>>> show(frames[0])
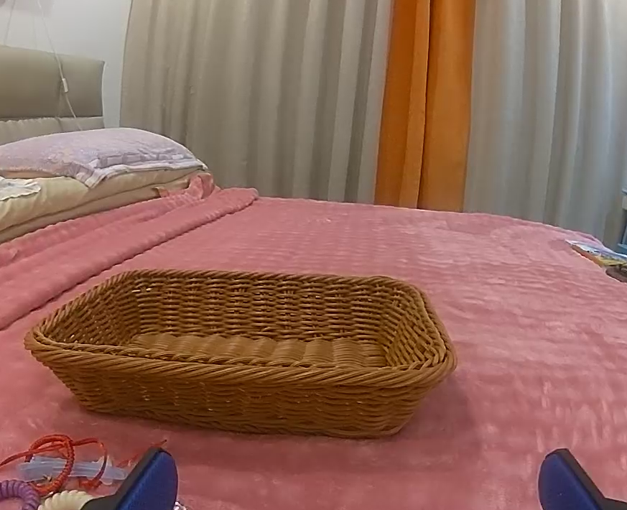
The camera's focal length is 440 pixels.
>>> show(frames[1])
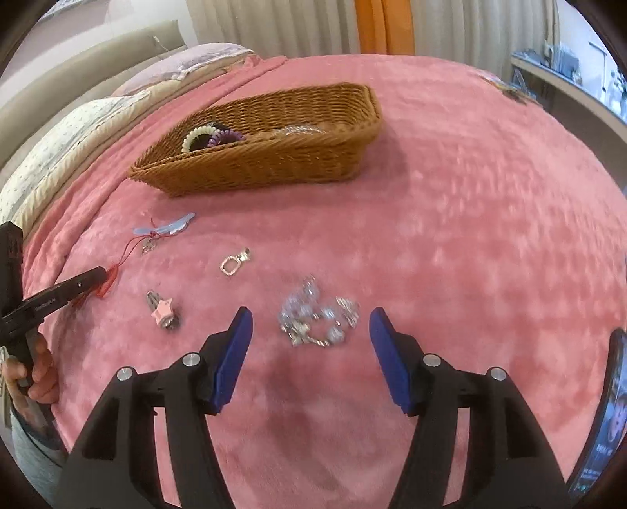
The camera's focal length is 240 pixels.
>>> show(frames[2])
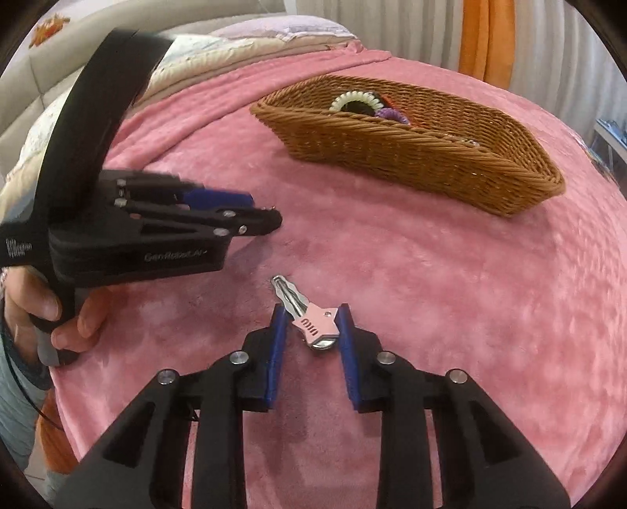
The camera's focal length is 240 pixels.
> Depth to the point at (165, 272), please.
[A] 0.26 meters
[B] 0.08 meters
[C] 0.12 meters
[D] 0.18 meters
B
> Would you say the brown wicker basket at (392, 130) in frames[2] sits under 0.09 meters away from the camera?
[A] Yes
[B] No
B
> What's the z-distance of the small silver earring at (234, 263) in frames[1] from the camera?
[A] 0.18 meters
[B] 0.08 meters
A
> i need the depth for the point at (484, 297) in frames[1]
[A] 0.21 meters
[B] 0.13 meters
B
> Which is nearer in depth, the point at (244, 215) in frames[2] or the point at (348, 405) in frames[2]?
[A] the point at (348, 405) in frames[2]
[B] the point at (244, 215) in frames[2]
A
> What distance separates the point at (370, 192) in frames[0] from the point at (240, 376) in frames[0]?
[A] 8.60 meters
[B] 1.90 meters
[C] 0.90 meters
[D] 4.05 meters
B
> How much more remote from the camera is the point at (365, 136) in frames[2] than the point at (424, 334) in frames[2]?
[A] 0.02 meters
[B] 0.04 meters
B
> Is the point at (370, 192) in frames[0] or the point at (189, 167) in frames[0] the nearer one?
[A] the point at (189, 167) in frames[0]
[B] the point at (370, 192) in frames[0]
A
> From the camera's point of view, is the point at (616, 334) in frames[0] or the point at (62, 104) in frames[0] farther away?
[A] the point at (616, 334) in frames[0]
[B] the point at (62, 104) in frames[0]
B
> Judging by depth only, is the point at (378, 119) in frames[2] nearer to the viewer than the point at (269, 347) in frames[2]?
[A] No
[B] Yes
A
